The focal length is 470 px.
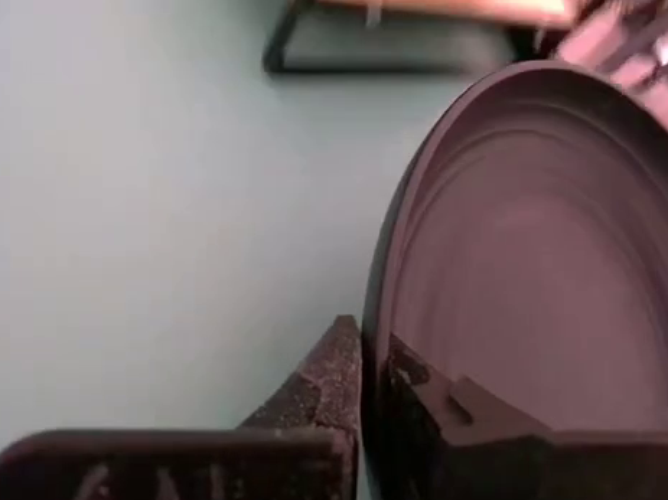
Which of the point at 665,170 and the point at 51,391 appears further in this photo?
the point at 665,170

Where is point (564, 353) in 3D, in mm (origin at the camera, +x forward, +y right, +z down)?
(149, 72, 33)

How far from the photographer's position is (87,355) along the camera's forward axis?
13.0 cm

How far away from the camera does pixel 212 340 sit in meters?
0.150

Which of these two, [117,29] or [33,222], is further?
[117,29]

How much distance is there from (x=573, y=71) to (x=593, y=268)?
0.066 metres

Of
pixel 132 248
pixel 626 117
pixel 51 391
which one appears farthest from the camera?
pixel 626 117

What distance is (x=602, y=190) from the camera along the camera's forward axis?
0.562ft

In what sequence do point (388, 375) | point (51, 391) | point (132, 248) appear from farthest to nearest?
point (132, 248) → point (51, 391) → point (388, 375)

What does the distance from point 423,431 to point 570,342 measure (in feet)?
0.349

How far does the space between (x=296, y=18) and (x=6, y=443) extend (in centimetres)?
17.4

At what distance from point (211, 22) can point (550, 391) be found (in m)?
0.198

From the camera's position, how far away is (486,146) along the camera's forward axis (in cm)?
14.7

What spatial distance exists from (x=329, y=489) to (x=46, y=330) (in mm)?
122

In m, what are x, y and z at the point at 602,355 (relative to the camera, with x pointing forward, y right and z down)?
(0.157, 0.088, 0.035)

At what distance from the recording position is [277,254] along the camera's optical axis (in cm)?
17.4

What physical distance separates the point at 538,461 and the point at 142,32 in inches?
8.04

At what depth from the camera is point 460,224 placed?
0.140 metres

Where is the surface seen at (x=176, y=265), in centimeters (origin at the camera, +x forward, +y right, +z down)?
(15.4, -5.3, 0.5)

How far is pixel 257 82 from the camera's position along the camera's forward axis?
20.4cm

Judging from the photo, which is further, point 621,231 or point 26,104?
point 621,231

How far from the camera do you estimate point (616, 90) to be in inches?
6.44

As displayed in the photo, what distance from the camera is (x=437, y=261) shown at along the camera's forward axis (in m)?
0.133
